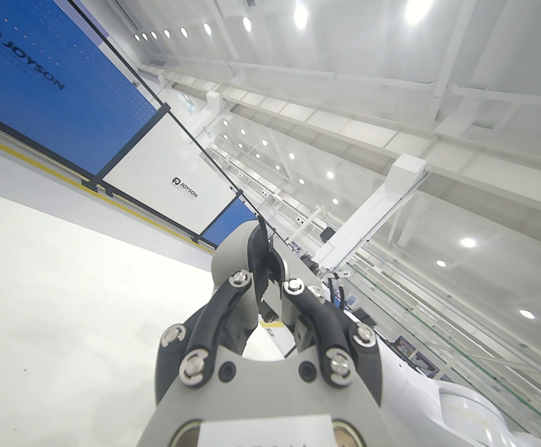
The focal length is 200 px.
How much farther away does the surface at <209, 175> sit than the surface at <83, 318>? 2.04m
Find the distance between the surface at <384, 131> and the camera. 2.78m
Say how much deeper the surface at <367, 211> sits than the surface at <439, 109>. 0.85m
